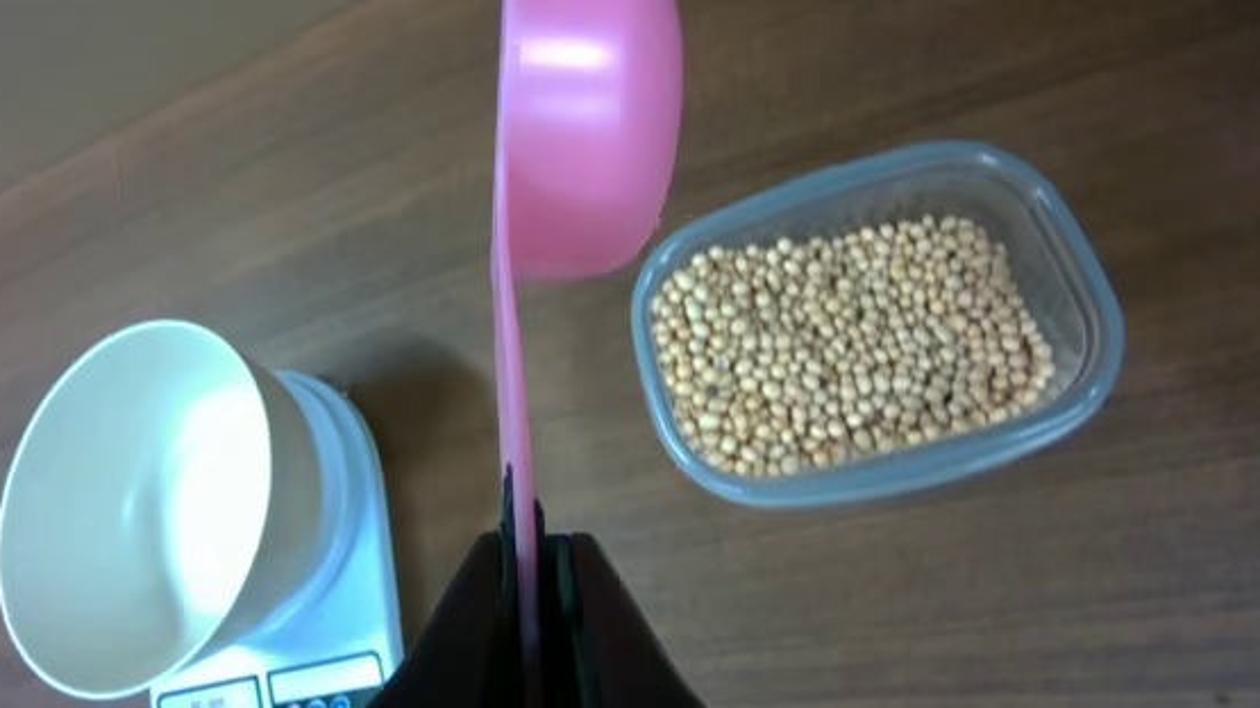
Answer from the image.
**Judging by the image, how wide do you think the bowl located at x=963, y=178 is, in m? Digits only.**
0.158

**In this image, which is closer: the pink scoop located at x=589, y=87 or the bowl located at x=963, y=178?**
pink scoop

